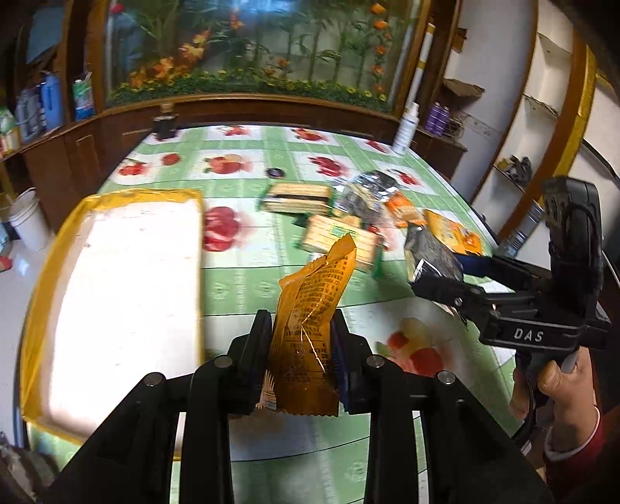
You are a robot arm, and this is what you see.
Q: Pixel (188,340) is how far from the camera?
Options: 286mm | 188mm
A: 188mm
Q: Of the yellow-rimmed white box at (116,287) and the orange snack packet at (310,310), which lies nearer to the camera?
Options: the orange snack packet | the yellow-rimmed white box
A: the orange snack packet
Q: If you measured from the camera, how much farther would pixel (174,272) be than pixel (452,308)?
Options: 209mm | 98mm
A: 98mm
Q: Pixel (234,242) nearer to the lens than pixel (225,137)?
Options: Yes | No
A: Yes
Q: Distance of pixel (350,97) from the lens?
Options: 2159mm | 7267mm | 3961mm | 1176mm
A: 1176mm
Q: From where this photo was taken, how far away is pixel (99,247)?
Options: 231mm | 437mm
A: 231mm
